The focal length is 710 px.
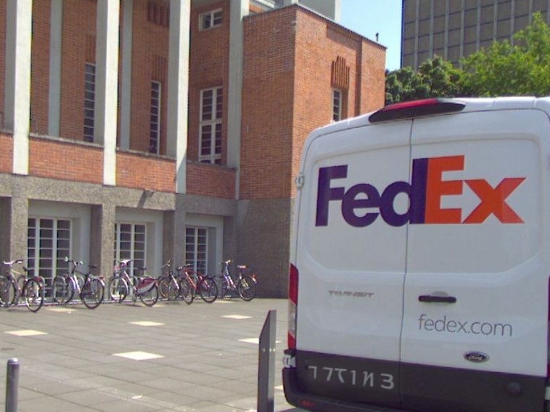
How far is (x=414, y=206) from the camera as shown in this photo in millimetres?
4991

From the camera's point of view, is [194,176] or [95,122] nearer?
[95,122]

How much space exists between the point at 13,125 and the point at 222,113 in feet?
29.9

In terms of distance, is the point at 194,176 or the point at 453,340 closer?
the point at 453,340

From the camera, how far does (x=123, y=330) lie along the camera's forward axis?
12.3 metres

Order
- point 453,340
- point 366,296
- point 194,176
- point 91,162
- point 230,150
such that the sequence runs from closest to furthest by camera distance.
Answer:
point 453,340 < point 366,296 < point 91,162 < point 194,176 < point 230,150

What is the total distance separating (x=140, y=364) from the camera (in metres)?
9.03

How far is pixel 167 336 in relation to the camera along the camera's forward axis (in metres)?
11.9

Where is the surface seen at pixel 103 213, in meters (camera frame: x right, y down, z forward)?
(-4.66, 0.18, 18.97)

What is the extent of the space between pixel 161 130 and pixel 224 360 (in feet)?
52.0

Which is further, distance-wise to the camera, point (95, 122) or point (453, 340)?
point (95, 122)

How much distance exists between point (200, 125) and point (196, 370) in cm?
1748

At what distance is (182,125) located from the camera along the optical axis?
70.9ft

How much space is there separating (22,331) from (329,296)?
7970 mm

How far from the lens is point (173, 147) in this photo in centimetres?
2151

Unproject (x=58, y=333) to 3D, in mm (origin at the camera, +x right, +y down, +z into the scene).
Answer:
(-3635, 2075, 11453)

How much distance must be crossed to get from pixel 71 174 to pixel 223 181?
6287mm

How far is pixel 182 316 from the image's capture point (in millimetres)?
15315

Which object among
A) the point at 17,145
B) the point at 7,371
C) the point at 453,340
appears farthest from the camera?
the point at 17,145

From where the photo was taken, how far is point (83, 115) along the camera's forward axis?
21.7m

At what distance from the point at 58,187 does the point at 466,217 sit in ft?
47.8

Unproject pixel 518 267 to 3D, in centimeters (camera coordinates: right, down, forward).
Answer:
(144, 37, 463)

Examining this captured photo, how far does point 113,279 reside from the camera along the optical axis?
59.4ft
